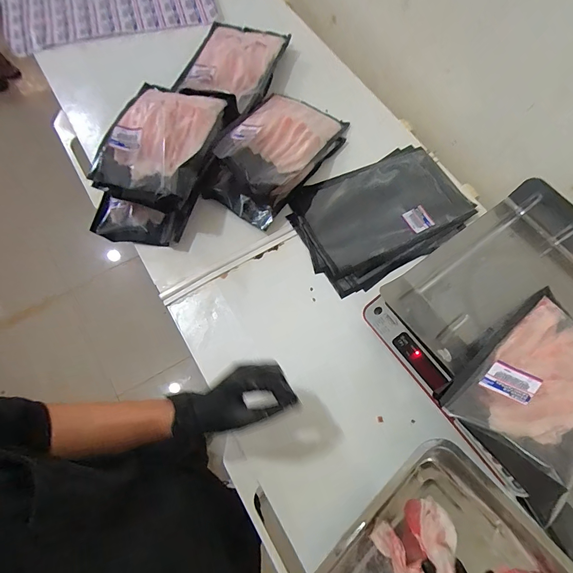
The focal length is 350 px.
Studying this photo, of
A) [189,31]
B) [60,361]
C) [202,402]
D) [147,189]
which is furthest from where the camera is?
[60,361]

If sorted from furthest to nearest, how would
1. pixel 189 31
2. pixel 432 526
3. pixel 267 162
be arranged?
pixel 189 31, pixel 267 162, pixel 432 526

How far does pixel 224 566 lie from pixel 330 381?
0.958 feet

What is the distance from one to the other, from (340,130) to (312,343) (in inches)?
19.05

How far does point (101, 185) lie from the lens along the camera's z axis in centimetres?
59.1

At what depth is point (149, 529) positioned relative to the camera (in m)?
0.41

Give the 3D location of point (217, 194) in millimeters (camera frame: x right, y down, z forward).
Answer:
(-135, -180, 680)

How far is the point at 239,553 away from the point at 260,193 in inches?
22.68

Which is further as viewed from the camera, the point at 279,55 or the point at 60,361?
the point at 60,361

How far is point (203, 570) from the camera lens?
415mm

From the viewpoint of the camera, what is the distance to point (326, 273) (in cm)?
64.2

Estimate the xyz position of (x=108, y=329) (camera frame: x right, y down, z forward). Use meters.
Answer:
(-1.081, 0.264, 2.106)

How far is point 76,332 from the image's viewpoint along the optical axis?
2100 millimetres

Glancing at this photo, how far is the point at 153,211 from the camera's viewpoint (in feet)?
2.21

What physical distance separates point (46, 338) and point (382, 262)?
211.7cm

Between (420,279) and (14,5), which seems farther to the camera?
(14,5)

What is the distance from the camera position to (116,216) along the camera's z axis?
0.67 metres

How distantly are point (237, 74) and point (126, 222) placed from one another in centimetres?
41.0

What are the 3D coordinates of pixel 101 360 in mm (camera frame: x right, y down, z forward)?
(-1140, 454, 2134)

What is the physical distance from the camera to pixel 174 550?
0.41 meters

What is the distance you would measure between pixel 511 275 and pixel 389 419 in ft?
0.98

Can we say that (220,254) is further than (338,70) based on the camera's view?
No

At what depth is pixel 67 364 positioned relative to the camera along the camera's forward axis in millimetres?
2054
